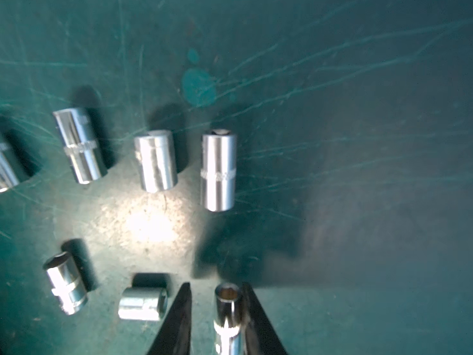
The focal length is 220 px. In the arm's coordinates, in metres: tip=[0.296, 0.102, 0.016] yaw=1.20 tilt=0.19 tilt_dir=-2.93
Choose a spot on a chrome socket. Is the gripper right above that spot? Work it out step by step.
Chrome socket: pixel (228, 324)
Going straight down, the gripper lands at: (210, 304)
Gap right in the image ~ 0.008 m
Gap up in the image ~ -0.001 m
Image right, in the arm's axes = (cos(yaw), sin(yaw)) = (cos(1.20), sin(1.20)) = (0.362, 0.932)
Image up, in the arm's axes = (-sin(yaw), cos(yaw)) = (-0.932, 0.362)
Move = gap right * image right + gap up * image up = 0.008 * (0.362, 0.932) + (-0.001) * (-0.932, 0.362) = (0.004, 0.007) m
New position = tip + move = (0.296, 0.102) + (0.004, 0.007) = (0.300, 0.109) m
Length of the move = sqrt(0.004**2 + 0.007**2) = 0.008 m
Lined up (within 0.02 m)? 0.008 < 0.02, so yes
